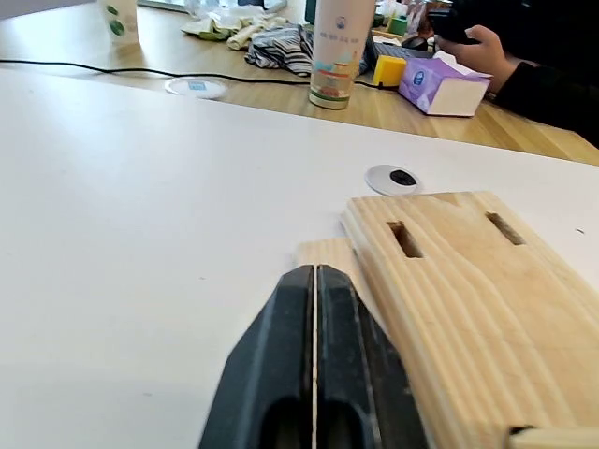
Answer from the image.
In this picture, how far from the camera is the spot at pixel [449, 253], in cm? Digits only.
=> 17
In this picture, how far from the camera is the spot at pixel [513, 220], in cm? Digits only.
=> 20
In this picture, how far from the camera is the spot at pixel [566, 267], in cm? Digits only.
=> 17
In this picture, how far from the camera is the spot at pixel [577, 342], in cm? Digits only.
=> 13
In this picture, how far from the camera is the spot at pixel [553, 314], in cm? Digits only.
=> 14
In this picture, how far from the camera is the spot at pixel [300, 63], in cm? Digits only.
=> 53
